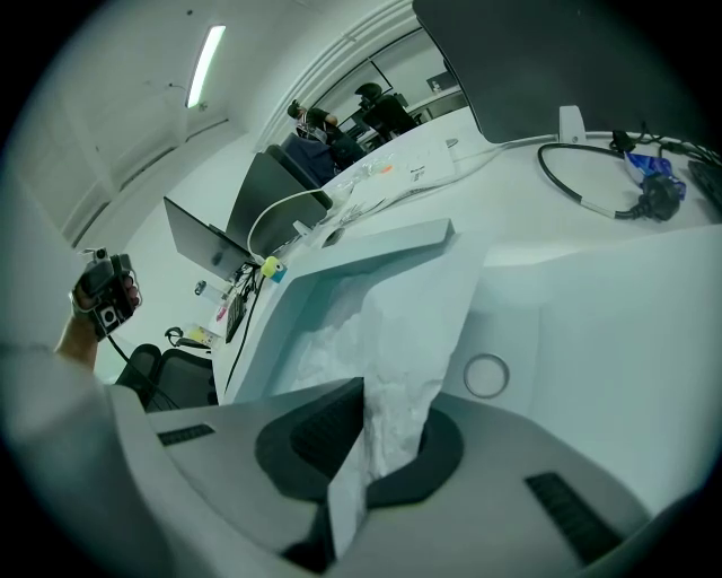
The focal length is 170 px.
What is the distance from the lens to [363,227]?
0.300m

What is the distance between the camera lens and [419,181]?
0.251 metres

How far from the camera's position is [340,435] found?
0.079 m

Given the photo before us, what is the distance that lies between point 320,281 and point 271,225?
17.55 inches

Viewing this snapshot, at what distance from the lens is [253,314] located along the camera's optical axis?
39.8cm

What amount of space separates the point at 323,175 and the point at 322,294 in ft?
3.884

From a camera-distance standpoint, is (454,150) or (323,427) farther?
(454,150)

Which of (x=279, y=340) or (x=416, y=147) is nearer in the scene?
(x=279, y=340)

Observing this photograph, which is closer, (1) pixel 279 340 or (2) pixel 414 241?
(2) pixel 414 241

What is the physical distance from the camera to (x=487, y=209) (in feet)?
0.503

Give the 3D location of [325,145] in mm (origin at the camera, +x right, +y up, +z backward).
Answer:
(-264, 971, -921)

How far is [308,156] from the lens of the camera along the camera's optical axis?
953 millimetres

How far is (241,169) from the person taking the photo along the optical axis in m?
2.386

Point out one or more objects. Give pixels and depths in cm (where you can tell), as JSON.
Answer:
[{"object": "black cable", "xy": [557, 182]}, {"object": "open white box", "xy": [372, 252], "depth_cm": 13.0}, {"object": "round desk grommet", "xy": [487, 376], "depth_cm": 8.8}]

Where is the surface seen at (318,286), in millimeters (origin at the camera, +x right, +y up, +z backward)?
(-68, 7, -247)

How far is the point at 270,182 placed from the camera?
371mm

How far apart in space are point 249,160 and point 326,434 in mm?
4188

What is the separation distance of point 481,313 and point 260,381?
10.05 inches
